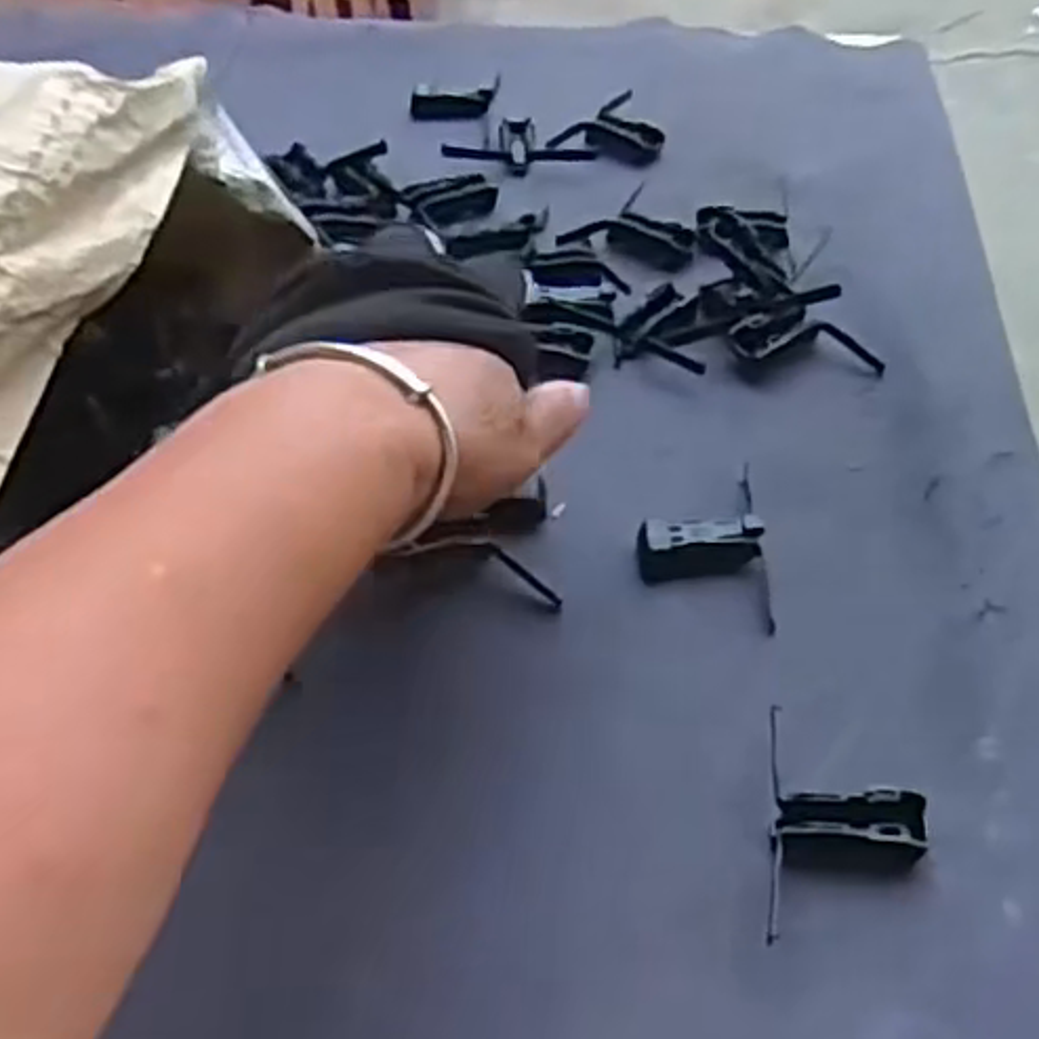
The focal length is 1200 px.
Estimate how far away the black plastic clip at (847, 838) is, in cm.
38.3
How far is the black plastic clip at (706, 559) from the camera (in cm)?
46.7
